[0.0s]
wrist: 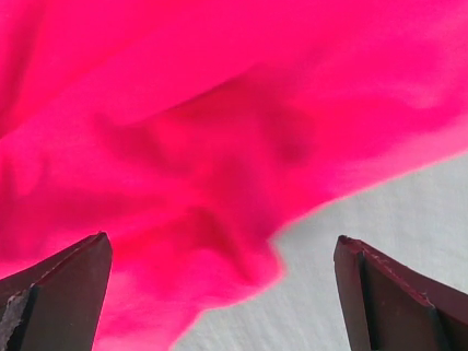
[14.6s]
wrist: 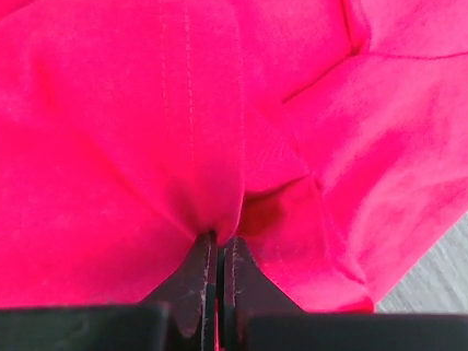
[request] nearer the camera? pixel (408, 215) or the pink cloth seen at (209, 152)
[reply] the pink cloth seen at (209, 152)
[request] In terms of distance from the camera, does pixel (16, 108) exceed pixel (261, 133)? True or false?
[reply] false
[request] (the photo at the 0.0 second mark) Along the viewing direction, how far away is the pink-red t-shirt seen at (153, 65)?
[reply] approximately 0.160 m
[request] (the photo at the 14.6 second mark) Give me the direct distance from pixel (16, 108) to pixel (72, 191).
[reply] approximately 0.030 m
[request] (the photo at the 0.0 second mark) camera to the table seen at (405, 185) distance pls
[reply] approximately 0.215 m
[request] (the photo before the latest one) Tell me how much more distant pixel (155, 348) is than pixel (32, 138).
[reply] approximately 0.053 m
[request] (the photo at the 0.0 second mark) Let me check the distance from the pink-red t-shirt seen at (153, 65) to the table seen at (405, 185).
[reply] approximately 0.136 m
